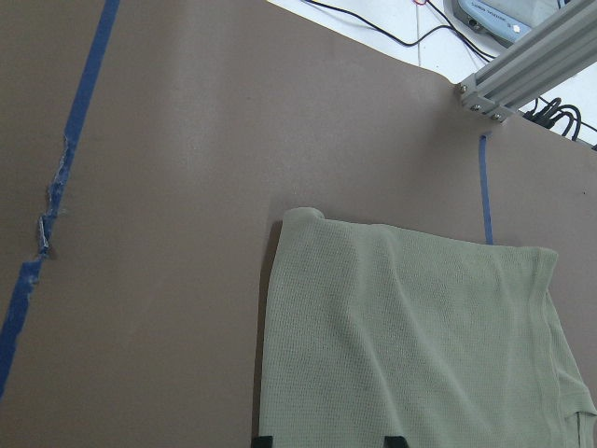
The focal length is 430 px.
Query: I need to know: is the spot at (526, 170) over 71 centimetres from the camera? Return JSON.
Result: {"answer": false}
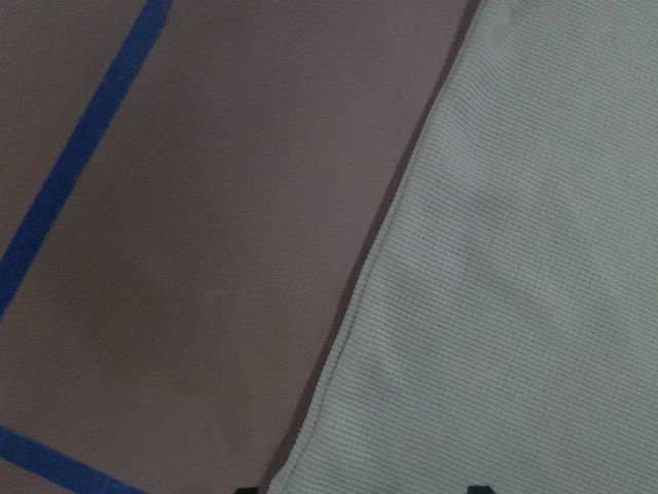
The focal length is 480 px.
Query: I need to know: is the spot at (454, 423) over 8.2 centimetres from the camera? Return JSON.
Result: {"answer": true}
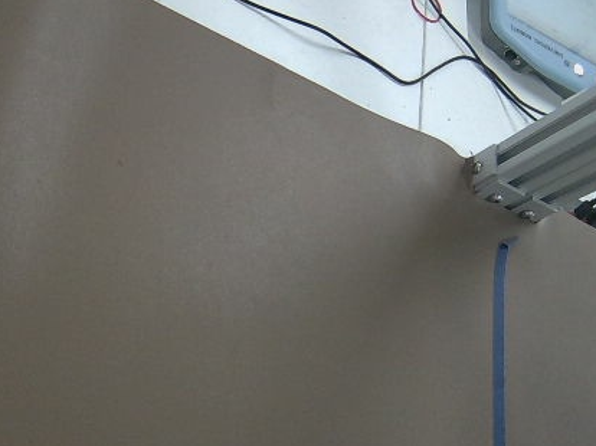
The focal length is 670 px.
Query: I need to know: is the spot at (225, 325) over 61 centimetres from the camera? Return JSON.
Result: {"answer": false}
